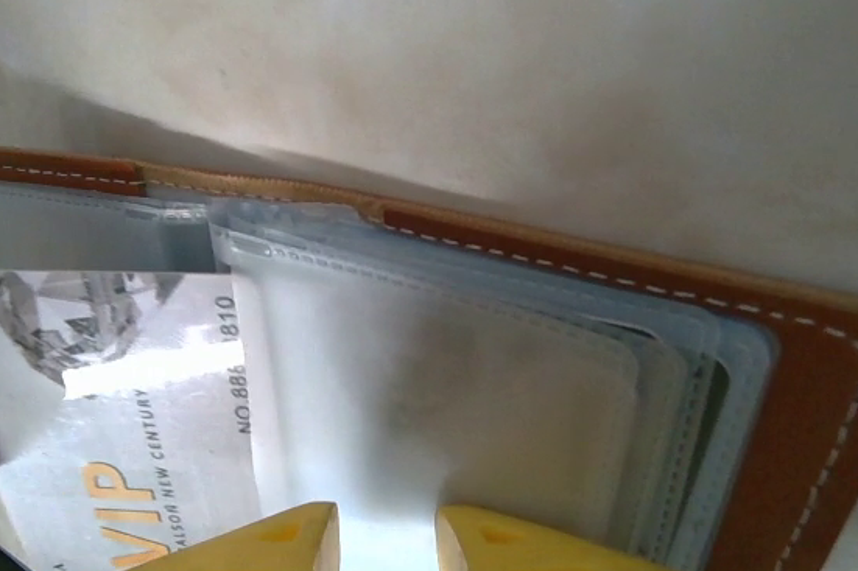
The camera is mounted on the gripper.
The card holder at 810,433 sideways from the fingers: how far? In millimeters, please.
Right: 43mm
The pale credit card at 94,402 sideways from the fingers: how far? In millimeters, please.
Left: 48mm
